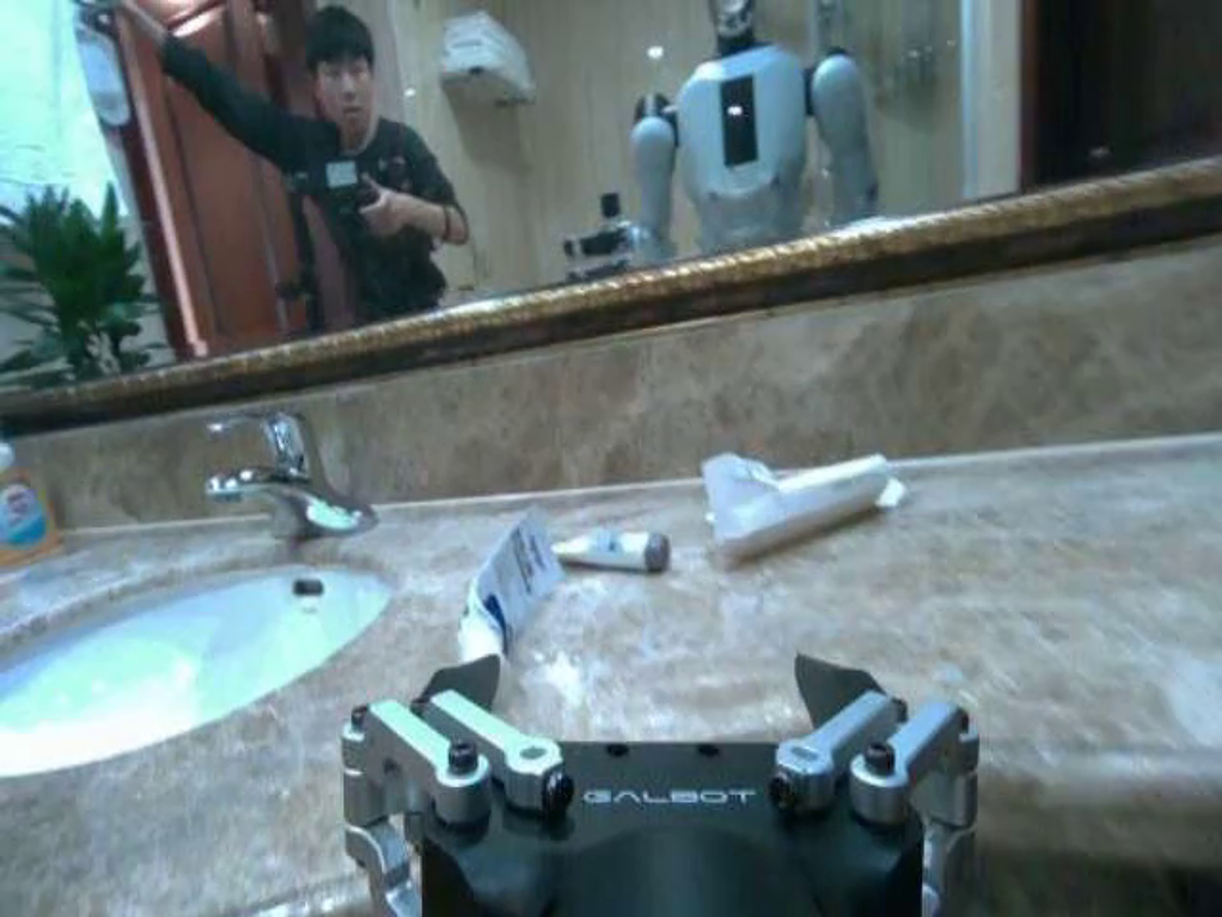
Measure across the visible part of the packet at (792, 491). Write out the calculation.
True size ≈ 15.8 cm
Endpoints: (706, 513), (889, 467)
Apparent size = √((889 − 706)² + (513 − 467)²) = 189 px
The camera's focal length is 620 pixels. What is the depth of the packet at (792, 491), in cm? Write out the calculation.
Distance = focal length × true size ÷ apparent size = 620 × 15.8 ÷ 189 = 51.8 cm
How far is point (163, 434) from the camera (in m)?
0.914
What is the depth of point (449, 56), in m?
2.452
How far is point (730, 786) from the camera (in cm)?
12.9
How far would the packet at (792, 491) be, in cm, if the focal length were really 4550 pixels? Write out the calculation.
Distance = focal length × true size ÷ apparent size = 4550 × 15.8 ÷ 189 = 380.4 cm
